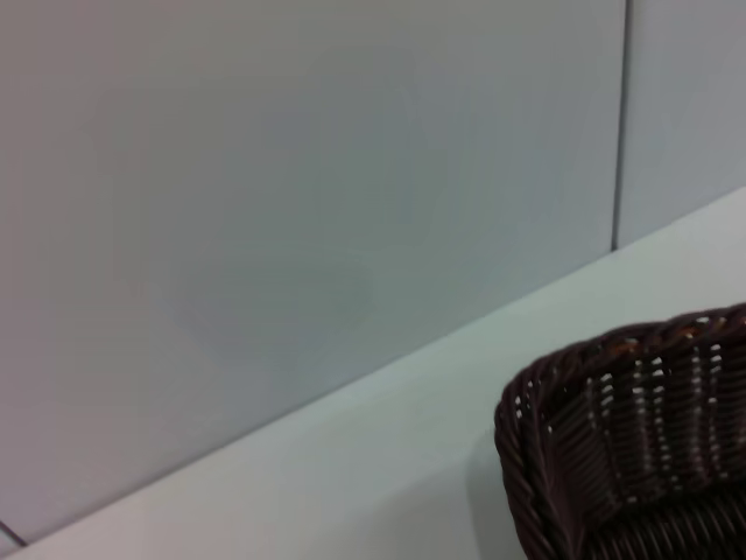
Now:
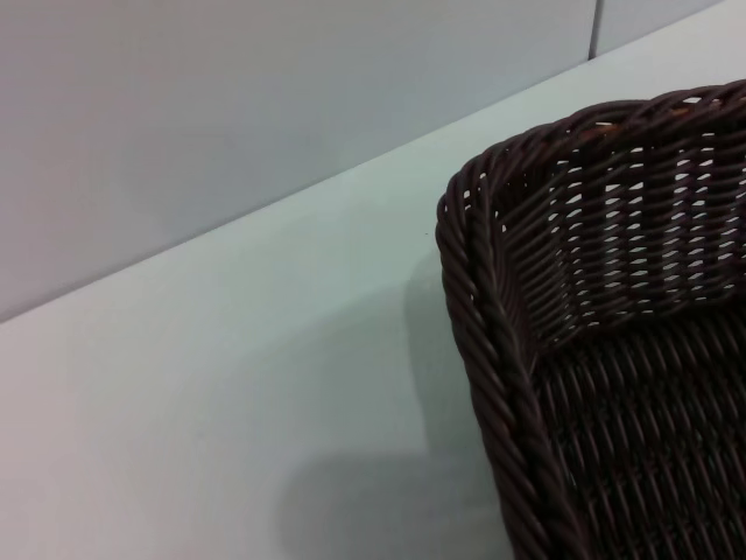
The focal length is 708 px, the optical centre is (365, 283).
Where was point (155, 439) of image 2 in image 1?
out of view
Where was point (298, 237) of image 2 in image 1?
[367, 418]
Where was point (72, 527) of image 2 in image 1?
out of view
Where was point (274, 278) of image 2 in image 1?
[347, 457]
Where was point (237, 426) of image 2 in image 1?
out of view
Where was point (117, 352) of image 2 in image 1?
[211, 532]
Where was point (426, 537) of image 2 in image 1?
out of view
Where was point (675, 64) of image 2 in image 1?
[690, 253]
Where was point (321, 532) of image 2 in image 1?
out of view
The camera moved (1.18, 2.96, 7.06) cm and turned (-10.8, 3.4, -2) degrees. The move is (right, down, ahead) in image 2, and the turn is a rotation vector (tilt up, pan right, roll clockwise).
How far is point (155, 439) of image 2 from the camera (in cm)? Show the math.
In image 1: out of view, so can't triangulate
Estimated depth ~ 39.3 cm
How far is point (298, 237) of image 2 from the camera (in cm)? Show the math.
In image 1: (367, 418)
Lens distortion: small
Corrected for the turn = (367, 418) rotated by (10.8, -3.4, 2) degrees = (323, 282)
Parallax in y = 282 - 237 = 45 px
Pixels from centre = 282 - 283 = -1 px
Depth = (focal length * move down - pixels from centre * move ahead) / parallax = (708 * 2.96 - (-1) * 7.06) / 45 = (2095.68 - (-7.06)) / 45 = 2102.74 / 45 = 46.7 cm
